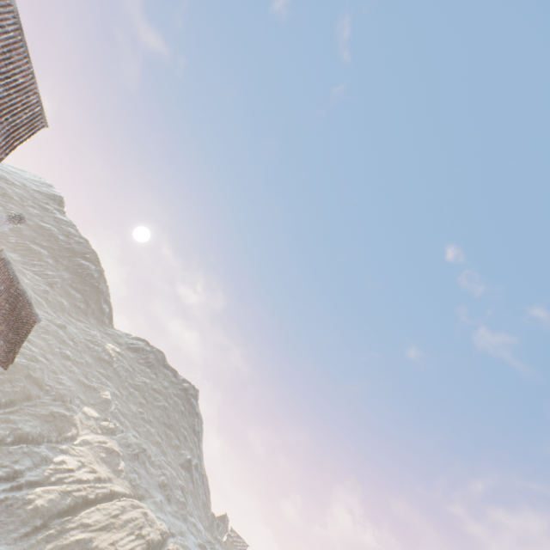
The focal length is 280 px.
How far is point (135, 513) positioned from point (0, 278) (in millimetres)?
42545

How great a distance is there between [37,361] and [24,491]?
2670cm

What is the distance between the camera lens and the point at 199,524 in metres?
68.1

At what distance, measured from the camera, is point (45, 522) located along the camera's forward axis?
29.8 meters

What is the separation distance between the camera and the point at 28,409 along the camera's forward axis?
132 feet

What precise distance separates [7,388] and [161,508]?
34.3m

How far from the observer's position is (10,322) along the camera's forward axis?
56.9ft

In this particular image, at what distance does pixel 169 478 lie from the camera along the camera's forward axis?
211 ft

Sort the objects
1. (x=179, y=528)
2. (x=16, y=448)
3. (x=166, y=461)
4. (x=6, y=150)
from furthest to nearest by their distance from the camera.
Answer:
1. (x=166, y=461)
2. (x=179, y=528)
3. (x=16, y=448)
4. (x=6, y=150)

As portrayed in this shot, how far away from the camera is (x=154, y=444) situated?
7294 cm

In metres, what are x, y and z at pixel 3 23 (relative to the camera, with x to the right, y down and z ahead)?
(-10.05, -9.32, 10.20)

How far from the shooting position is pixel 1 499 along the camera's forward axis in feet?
90.8

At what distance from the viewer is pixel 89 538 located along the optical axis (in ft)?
103

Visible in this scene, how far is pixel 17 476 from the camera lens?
31109mm

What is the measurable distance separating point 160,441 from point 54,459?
154ft

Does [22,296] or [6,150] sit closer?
[6,150]

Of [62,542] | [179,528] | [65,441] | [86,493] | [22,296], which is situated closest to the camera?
[22,296]

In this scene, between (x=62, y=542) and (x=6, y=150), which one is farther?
(x=62, y=542)

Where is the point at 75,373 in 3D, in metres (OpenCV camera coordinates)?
(-44.77, 22.05, 61.62)

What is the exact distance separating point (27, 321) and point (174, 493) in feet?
211

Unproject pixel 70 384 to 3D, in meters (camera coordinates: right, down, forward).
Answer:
(-41.64, 22.26, 55.88)

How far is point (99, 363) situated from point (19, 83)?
83.6 m

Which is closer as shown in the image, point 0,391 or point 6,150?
point 6,150
